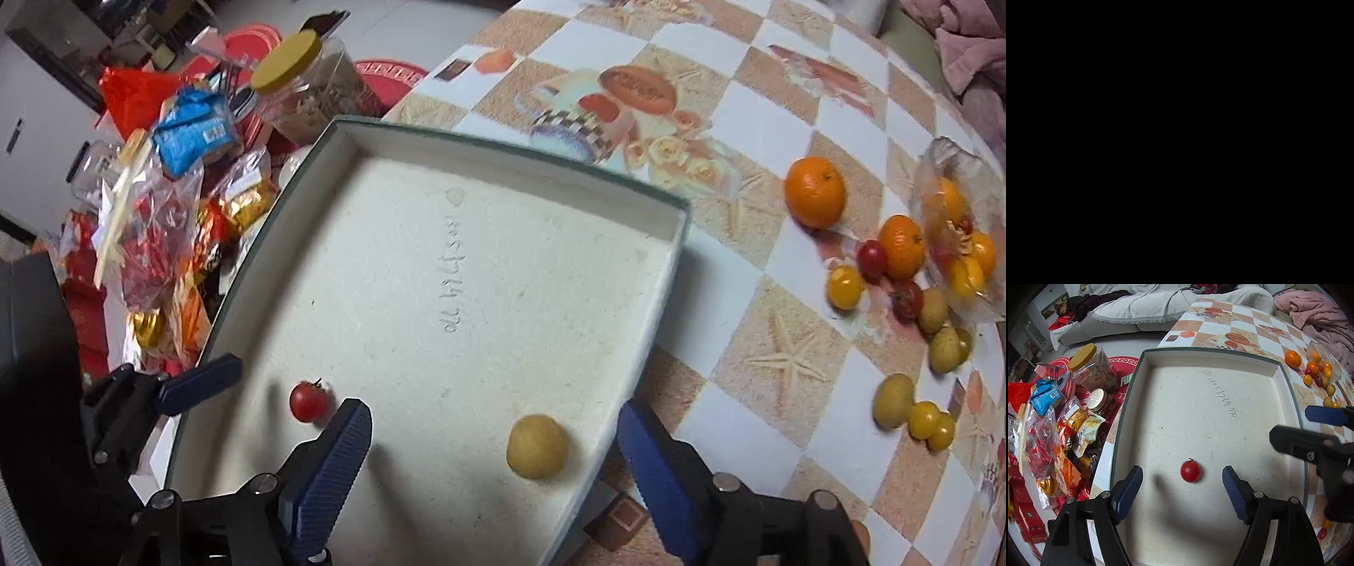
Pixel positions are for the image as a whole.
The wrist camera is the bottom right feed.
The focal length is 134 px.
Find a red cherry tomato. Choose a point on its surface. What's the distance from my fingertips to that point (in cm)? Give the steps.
Where the fingertips would meet: at (1182, 466), depth ≈ 13.1 cm
Red cherry tomato: at (1190, 470), depth ≈ 12.2 cm
Ahead = object depth - fingertip depth = 12.2 - 13.1 = -0.9 cm
Right of the fingertips ≈ 0.8 cm
Down from the fingertips ≈ 0.2 cm
Total distance = √(ahead² + right² + down²) = √((-0.9)² + 0.8² + 0.2²) = 1.2 cm
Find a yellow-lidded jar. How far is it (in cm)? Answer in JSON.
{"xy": [1092, 369], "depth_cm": 29.9}
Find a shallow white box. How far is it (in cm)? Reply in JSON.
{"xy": [1224, 418], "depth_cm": 15.4}
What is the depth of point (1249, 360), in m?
0.16
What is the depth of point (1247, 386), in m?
0.17
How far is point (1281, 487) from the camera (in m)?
0.12
